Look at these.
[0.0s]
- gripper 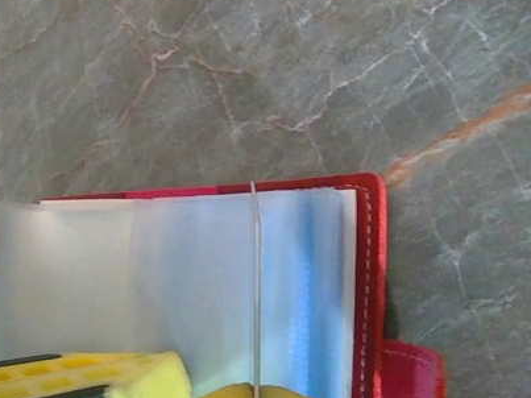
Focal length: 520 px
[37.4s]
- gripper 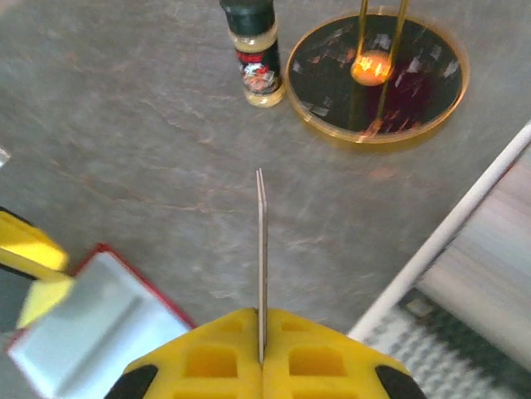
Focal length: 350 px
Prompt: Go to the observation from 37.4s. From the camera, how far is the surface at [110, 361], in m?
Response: 0.248m.

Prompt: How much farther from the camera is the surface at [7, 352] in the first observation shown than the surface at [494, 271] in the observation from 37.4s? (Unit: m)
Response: 0.040m.

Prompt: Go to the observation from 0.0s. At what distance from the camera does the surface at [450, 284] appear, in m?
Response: 0.120m.

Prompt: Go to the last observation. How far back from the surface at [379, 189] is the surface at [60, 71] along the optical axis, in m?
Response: 0.121m.

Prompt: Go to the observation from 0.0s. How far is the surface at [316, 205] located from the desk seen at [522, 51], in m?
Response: 0.062m.

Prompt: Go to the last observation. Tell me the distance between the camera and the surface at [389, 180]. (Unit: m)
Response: 0.285m.

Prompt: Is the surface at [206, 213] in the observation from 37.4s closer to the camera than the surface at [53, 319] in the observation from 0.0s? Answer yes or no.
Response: No.

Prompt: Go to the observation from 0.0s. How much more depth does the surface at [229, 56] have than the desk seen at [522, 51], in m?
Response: 0.056m.

